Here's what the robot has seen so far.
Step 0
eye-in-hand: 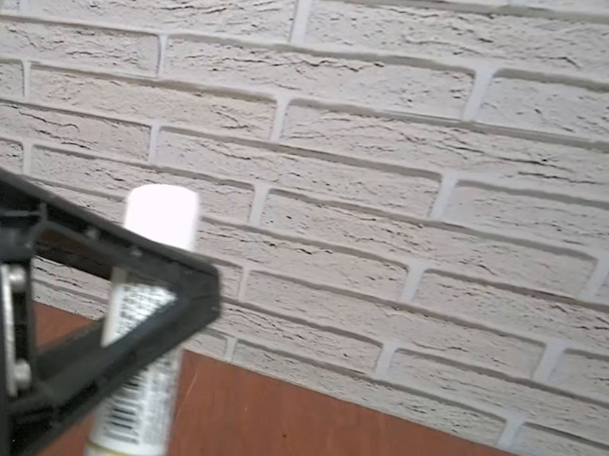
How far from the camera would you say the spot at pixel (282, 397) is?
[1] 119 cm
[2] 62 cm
2

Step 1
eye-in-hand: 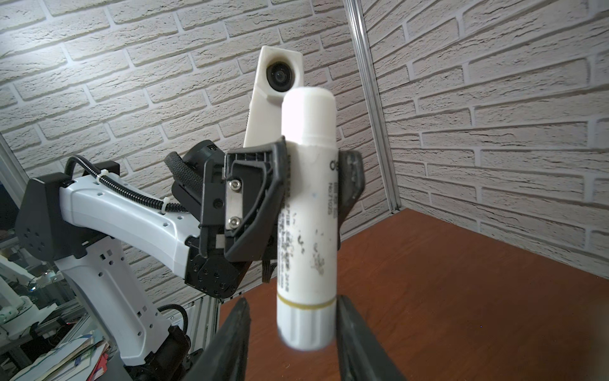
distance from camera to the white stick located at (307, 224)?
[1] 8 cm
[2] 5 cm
1

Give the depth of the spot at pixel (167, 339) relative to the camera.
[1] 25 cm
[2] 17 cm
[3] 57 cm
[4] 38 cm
4

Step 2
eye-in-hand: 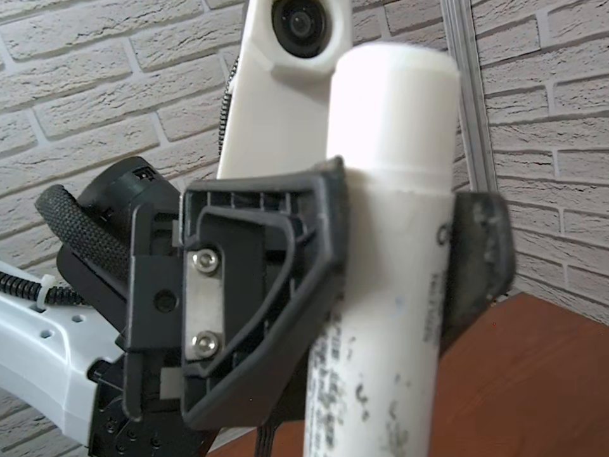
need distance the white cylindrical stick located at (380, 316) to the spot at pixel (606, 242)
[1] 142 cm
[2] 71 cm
2

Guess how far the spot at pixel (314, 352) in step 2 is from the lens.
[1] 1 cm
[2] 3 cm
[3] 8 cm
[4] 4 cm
3

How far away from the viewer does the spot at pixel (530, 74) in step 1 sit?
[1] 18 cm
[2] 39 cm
2

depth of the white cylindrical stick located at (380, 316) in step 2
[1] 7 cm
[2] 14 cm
1

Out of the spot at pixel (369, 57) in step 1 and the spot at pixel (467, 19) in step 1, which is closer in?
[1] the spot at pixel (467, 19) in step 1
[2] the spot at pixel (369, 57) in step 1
1

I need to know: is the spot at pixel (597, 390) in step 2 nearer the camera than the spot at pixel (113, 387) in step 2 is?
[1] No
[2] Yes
1

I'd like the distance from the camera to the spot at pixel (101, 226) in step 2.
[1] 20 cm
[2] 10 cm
1

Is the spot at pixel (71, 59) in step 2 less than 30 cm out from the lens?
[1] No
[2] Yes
1

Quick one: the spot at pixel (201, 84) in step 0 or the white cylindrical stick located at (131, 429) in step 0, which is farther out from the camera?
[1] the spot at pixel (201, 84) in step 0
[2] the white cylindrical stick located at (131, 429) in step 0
1

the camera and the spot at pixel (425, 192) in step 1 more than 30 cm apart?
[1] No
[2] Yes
2

